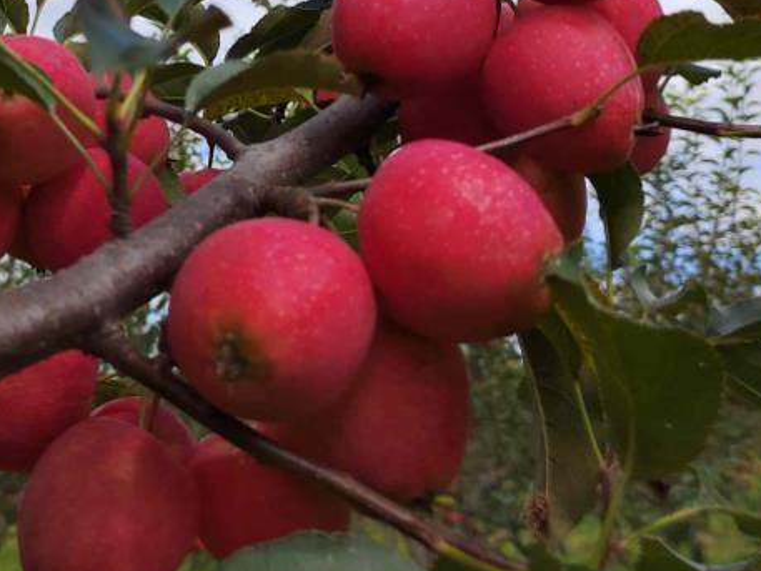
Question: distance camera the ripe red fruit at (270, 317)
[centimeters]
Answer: 28.6 centimeters

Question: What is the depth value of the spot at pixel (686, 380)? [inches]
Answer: 11.7 inches

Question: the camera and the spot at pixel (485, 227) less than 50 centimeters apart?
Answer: Yes

